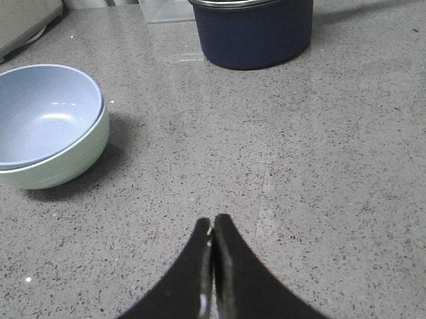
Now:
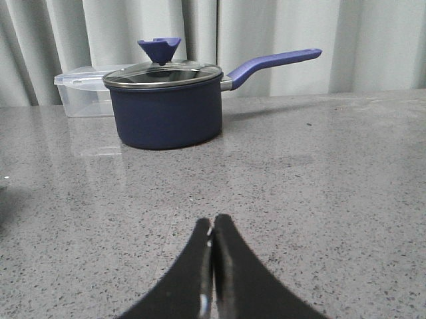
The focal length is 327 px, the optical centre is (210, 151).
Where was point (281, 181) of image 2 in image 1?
[379, 116]
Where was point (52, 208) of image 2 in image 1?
[160, 139]
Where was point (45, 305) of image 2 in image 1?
[176, 233]
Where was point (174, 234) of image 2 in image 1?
[270, 174]
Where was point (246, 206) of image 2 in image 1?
[340, 146]
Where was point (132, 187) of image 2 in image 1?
[226, 118]
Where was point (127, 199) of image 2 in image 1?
[223, 132]
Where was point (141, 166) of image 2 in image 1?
[230, 92]
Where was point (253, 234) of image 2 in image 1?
[348, 179]
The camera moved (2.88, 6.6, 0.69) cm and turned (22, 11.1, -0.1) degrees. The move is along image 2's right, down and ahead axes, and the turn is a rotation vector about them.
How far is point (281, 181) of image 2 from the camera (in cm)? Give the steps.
Match in image 1: (379, 116)
Lens distortion: small
With the camera's turn undone = (379, 116) rotated by (-22, -11.1, 0.1) degrees = (309, 243)
Disparity in y = 243 − 181 = 62 px
Pixels from centre = 243 − 151 = 92 px
Depth = (focal length × move down − pixels from centre × move ahead) / disparity = (327 × 6.6 − 92 × 0.69) / 62 = (2158.2 − 63.48) / 62 = 2094.72 / 62 = 33.8 cm
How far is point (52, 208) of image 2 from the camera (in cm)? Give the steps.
Match in image 1: (160, 139)
Lens distortion: small
With the camera's turn undone = (160, 139) rotated by (-22, -11.1, 0.1) degrees = (86, 273)
Disparity in y = 273 − 208 = 65 px
Pixels from centre = 273 − 151 = 122 px
Depth = (focal length × move down − pixels from centre × move ahead) / disparity = (327 × 6.6 − 122 × 0.69) / 65 = (2158.2 − 84.18) / 65 = 2074.02 / 65 = 31.9 cm
